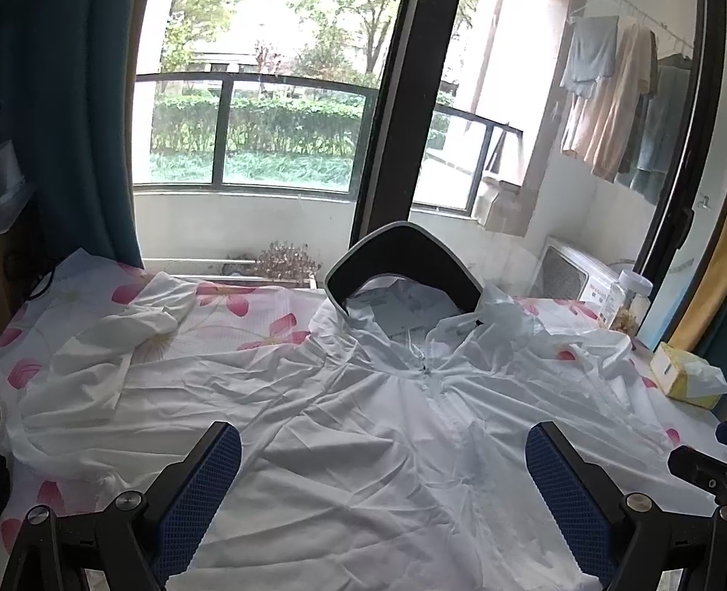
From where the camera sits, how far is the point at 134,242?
0.423 meters

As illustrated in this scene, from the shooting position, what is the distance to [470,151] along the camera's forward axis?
2.020 meters

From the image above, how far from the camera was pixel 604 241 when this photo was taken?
6.484ft

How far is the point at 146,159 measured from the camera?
1.599 m

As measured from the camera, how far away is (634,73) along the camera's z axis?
92.3cm

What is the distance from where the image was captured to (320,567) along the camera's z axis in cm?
18.7

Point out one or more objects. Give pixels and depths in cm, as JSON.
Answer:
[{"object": "white zip-front jacket", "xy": [388, 467], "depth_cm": 26.9}]

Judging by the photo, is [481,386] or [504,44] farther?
[504,44]

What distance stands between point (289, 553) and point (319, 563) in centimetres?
2.0

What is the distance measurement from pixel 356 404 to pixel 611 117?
4.624 ft

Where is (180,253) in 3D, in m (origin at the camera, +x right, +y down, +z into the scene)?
(-0.955, -0.230, 1.768)

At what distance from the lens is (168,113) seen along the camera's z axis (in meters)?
1.511

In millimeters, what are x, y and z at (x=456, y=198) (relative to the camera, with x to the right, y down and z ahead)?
(562, -600, 2167)

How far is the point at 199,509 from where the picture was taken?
77 mm

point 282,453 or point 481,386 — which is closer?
point 282,453

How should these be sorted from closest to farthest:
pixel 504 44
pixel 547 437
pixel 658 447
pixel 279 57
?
1. pixel 547 437
2. pixel 658 447
3. pixel 279 57
4. pixel 504 44

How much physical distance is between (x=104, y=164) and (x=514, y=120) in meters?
2.195

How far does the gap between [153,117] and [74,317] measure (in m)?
1.659
